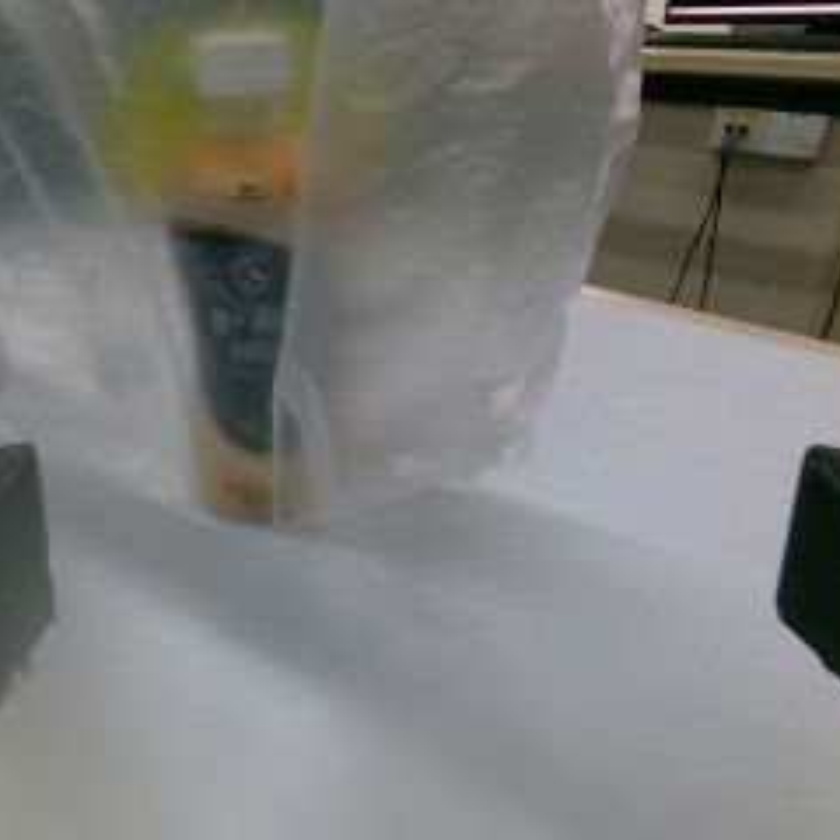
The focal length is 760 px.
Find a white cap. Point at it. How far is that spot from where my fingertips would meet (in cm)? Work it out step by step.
Where the fingertips would meet: pixel (401, 463), depth ≈ 11.2 cm
White cap: pixel (243, 57), depth ≈ 22.4 cm
Ahead = object depth - fingertip depth = 22.4 - 11.2 = 11.2 cm
Right of the fingertips ≈ -3.8 cm
Down from the fingertips ≈ -11.3 cm
Distance = sqrt(ahead^2 + right^2 + down^2) = sqrt(11.2^2 + (-3.8)^2 + (-11.3)^2) = 16.4 cm
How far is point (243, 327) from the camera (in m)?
0.252
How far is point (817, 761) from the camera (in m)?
0.195
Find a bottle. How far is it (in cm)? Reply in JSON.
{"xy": [232, 180], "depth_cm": 23.0}
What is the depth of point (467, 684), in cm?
21.8
